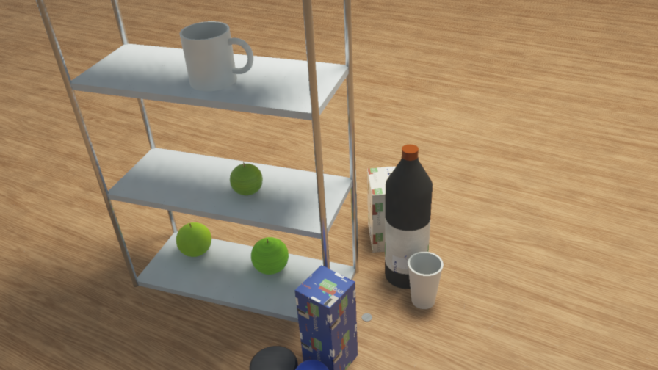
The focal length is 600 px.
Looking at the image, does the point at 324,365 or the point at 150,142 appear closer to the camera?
the point at 324,365

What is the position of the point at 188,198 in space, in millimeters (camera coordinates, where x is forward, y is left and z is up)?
(1104, 259, -25)

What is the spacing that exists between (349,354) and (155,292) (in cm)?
44.8

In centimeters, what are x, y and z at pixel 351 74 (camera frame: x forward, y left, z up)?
(99.8, -3.7, 18.4)

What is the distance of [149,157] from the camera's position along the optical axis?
1.22 m

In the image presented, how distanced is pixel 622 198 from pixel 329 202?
0.78 metres

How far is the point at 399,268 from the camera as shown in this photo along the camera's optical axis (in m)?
1.19

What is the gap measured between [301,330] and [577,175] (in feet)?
2.85

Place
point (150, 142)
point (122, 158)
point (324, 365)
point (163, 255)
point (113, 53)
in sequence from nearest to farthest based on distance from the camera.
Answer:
point (324, 365)
point (113, 53)
point (150, 142)
point (163, 255)
point (122, 158)

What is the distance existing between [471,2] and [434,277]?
5.732ft

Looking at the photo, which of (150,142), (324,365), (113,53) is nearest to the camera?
(324,365)

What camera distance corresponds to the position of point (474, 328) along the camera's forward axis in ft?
3.71

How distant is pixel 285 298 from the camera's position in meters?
1.20

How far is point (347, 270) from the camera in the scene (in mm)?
1257

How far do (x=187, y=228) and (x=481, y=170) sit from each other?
0.75 meters

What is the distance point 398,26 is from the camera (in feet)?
7.73

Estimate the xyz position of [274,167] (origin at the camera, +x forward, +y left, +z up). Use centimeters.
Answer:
(117.3, 10.7, 3.5)

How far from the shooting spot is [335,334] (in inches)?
38.84

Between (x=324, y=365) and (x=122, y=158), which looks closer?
(x=324, y=365)

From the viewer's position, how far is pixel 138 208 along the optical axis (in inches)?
58.67

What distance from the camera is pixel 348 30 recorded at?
952 millimetres

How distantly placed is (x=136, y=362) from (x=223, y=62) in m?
0.58

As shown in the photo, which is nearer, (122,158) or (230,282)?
(230,282)
